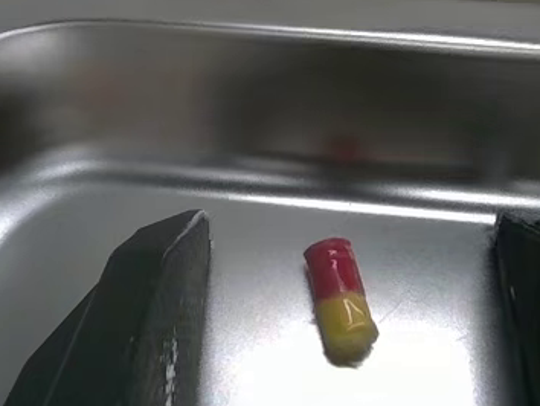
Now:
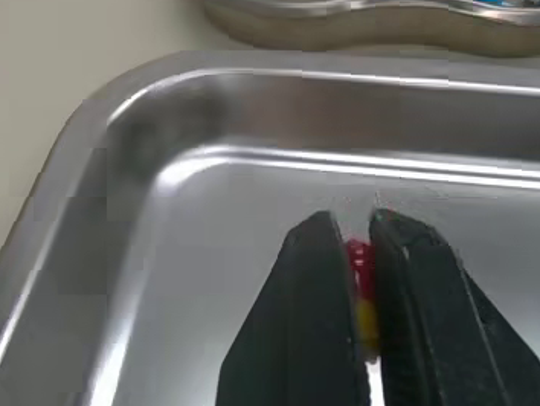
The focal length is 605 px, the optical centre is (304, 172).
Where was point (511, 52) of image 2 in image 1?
out of view
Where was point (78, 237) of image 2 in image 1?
out of view
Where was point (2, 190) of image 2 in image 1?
out of view
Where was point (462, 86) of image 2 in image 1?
[512, 50]
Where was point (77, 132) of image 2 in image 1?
out of view
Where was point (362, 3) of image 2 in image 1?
out of view
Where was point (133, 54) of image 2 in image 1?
out of view
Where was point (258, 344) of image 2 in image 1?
on the gripper
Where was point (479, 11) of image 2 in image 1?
out of view
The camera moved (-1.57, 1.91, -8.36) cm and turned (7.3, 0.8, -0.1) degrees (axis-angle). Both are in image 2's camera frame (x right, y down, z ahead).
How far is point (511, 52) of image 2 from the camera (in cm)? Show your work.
Same point in image 1: out of view, so can't triangulate
Depth by eye ≈ 22.7 cm
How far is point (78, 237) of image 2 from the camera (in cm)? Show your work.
Same point in image 1: out of view, so can't triangulate
Depth by eye ≈ 16.0 cm
